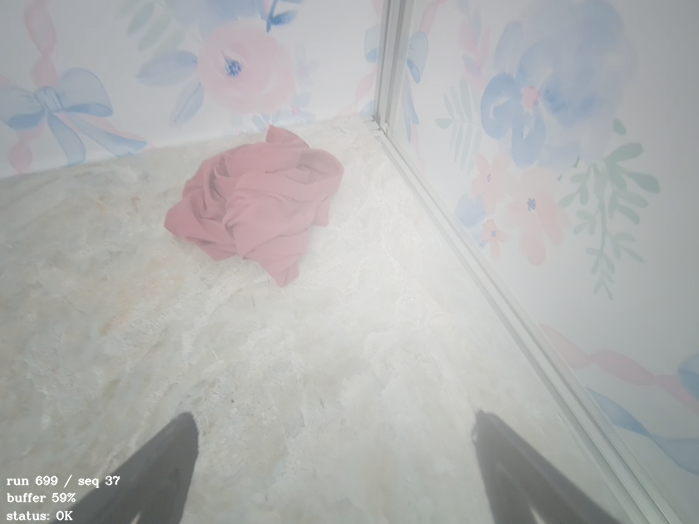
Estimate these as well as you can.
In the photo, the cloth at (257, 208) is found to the left of the gripper.
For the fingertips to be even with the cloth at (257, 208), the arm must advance 9.0 inches.
